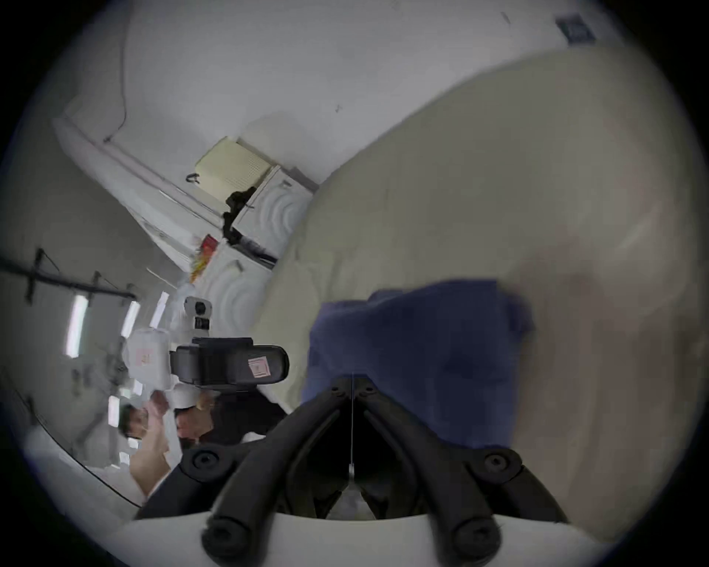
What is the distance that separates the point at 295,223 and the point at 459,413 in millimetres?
1357

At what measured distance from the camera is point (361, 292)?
11.84 inches

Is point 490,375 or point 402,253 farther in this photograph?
point 402,253

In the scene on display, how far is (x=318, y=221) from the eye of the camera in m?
0.760

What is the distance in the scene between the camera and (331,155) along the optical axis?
1194mm

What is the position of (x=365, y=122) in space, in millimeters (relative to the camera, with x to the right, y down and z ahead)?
(60, -865, 908)

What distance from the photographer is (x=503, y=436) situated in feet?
0.286

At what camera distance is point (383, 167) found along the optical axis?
0.521 m

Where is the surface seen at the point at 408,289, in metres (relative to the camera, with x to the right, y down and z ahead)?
(0.061, 0.006, 0.229)

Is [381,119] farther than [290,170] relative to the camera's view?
No

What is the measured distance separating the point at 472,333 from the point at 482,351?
1.8 centimetres

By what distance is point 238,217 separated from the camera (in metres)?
1.075

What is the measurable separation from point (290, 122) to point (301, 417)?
1.470 metres

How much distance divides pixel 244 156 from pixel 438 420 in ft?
5.544

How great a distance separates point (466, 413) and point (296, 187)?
59.52 inches

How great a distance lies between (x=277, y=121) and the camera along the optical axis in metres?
1.025

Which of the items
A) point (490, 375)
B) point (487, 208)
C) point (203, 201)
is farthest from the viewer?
point (203, 201)

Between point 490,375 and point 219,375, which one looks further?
point 219,375

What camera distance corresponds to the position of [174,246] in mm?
2008

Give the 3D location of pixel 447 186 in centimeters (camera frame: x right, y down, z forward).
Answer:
(13.3, -14.0, 26.1)

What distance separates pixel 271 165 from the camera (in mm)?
1352

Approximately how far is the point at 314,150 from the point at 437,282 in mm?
1366

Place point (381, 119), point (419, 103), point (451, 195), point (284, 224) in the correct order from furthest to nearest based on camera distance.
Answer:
point (284, 224)
point (381, 119)
point (419, 103)
point (451, 195)
